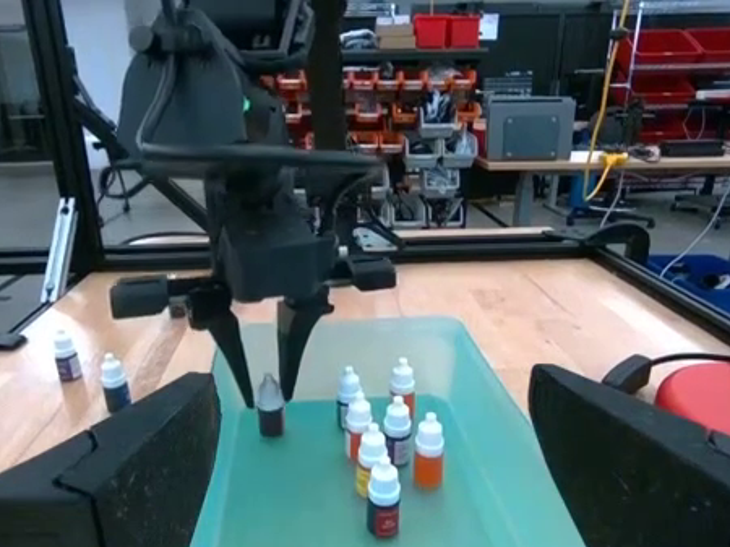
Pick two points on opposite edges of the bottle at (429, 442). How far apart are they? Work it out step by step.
Physical span ≈ 5.0 cm
Endpoints: (427, 489), (431, 413)
Span in the image = √((431 − 427)² + (489 − 413)²) = 76 px
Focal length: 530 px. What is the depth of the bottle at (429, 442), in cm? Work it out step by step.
Distance = focal length × physical span / span in the image = 530 × 5.0 / 76 = 34.9 cm
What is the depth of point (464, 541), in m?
0.291
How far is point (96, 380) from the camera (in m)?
0.465
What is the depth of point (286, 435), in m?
0.387
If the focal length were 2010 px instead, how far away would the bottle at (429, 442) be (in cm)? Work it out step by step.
Distance = focal length × physical span / span in the image = 2010 × 5.0 / 76 = 132.2 cm
